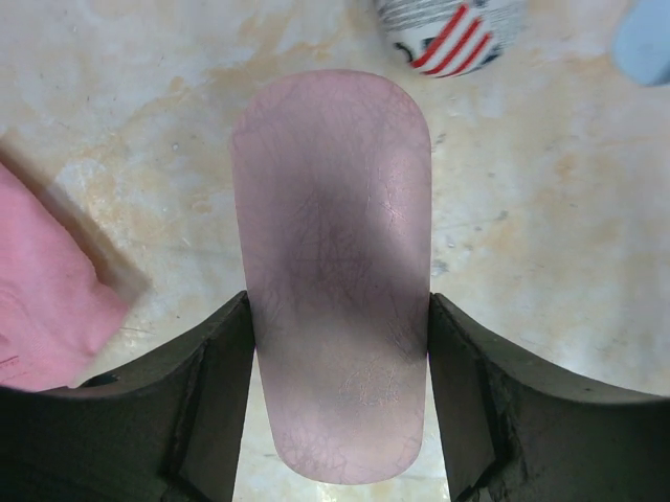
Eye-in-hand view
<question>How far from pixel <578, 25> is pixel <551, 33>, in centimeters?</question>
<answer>1.4 cm.</answer>
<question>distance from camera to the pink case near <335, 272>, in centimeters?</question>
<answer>12.1 cm.</answer>
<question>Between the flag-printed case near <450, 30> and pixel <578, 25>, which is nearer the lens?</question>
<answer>The flag-printed case near <450, 30>.</answer>
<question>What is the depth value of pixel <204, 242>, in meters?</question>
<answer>0.193 m.</answer>
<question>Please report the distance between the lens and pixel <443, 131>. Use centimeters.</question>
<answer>19.7 cm.</answer>
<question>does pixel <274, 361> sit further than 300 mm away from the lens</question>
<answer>No.</answer>
